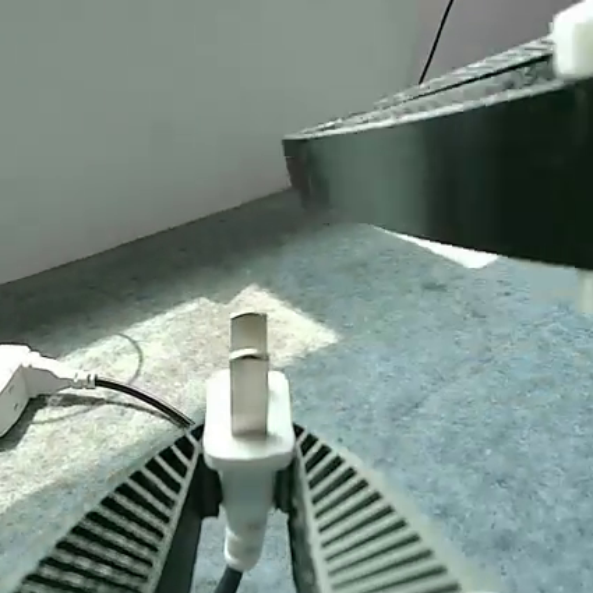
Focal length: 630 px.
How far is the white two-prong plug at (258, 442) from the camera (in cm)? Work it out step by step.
Real span ≈ 1.7 cm
Edge pixels: (203, 442), (293, 442)
Span in the image = 293 - 203 = 90 px
Depth = focal length × real span / span in the image = 630 × 1.7 / 90 = 11.9 cm
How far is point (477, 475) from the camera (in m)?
0.285
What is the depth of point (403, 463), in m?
0.293
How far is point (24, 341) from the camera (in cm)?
40.0
